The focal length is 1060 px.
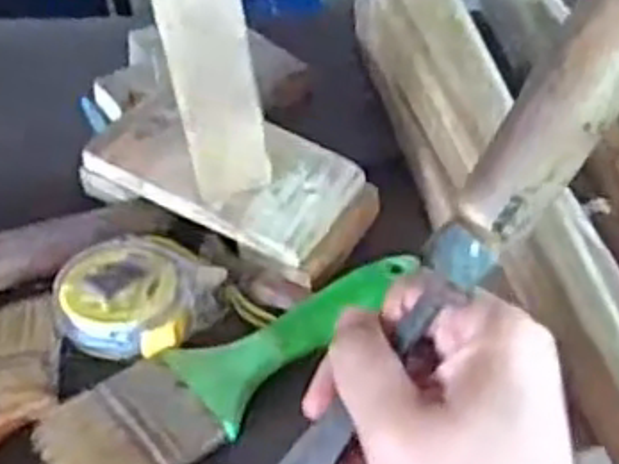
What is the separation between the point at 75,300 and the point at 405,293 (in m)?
0.197

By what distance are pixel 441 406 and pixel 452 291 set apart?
41mm

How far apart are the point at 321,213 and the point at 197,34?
0.119m

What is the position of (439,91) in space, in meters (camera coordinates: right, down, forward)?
(0.069, -0.074, 0.559)

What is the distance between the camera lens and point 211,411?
47.7cm

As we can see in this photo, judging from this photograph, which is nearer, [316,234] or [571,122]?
[571,122]

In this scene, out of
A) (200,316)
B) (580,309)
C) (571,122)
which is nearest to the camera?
(571,122)

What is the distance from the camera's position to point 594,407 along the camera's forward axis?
0.413 meters

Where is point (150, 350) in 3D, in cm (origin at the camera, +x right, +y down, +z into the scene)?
(-7.4, 5.6, 50.7)

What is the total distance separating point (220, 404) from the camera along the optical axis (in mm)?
479

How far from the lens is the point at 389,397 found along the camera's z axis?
1.200 feet

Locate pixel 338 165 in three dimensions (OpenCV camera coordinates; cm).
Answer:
(1.5, -3.5, 56.0)

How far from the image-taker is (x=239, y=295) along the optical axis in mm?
543

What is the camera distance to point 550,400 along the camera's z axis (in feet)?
1.214

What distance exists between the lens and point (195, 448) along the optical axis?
46.6 centimetres

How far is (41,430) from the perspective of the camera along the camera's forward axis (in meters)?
0.478

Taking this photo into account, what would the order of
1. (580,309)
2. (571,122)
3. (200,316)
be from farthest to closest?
(200,316) > (580,309) > (571,122)

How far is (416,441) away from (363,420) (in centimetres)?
2.2

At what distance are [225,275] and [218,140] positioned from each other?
6.7cm

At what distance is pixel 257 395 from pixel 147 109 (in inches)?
7.21

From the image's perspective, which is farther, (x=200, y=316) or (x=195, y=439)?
(x=200, y=316)

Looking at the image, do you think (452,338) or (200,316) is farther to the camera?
(200,316)

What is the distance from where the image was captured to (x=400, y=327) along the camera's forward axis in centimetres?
38.2
